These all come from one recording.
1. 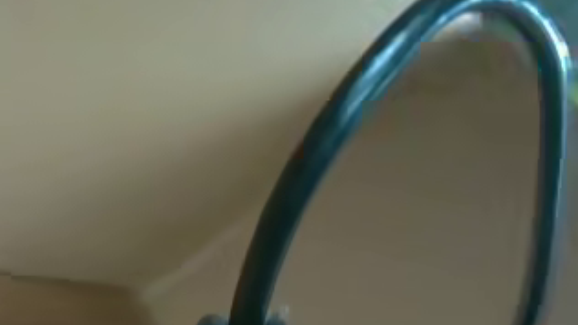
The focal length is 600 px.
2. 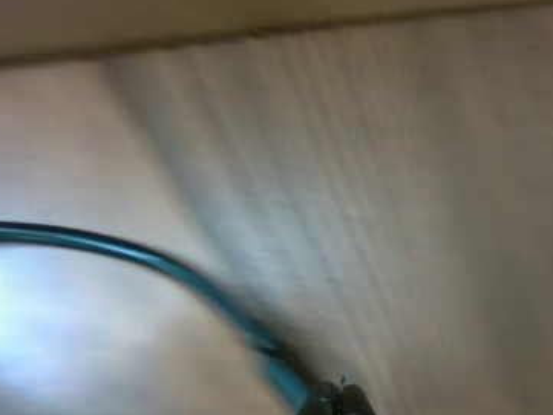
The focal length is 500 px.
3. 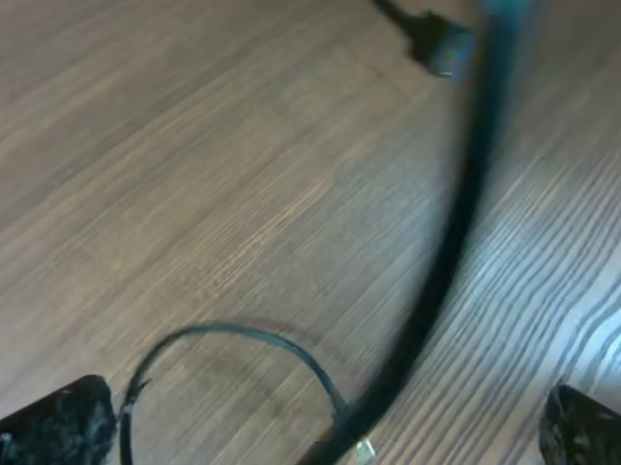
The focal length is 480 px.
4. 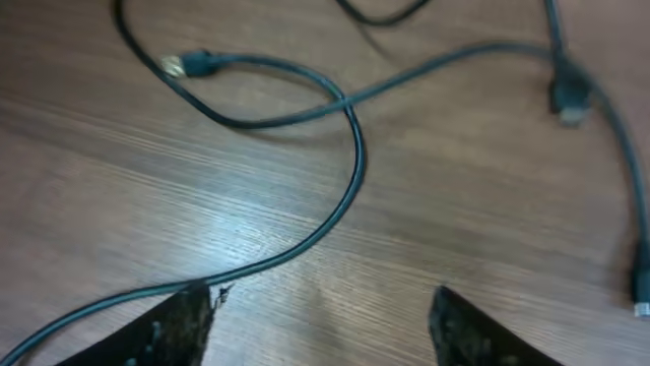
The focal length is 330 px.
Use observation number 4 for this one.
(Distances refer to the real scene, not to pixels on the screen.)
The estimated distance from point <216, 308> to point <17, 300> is 118mm.
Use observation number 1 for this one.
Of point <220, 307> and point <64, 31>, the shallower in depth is point <64, 31>.
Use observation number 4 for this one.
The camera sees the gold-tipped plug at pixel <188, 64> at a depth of 226mm.
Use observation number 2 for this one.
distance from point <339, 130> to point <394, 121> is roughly 19mm
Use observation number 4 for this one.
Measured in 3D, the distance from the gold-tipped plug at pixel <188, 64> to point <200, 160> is 69mm.
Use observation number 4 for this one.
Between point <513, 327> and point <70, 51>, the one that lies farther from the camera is point <70, 51>.
